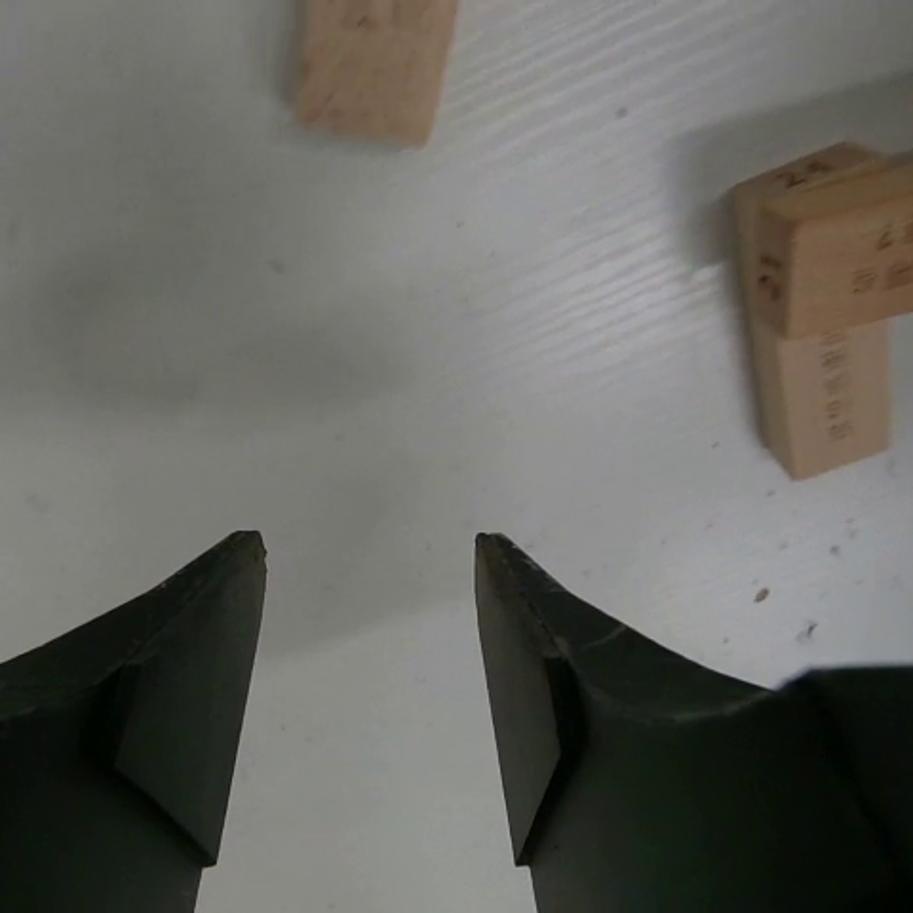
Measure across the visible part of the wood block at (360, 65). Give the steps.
Real size ~ 2.4 cm
Endpoints: (303, 59), (443, 74)
Size in the image = sqrt((443 - 303)**2 + (74 - 59)**2) = 141 px
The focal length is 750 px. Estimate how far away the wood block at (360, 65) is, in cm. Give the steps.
Distance = focal length * real size / size in the image = 750 * 2.4 / 141 = 12.8 cm
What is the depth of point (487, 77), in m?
0.14
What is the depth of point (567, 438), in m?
0.19
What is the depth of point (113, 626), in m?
0.10
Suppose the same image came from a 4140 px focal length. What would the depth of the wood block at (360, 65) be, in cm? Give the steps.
Distance = focal length * real size / size in the image = 4140 * 2.4 / 141 = 70.5 cm
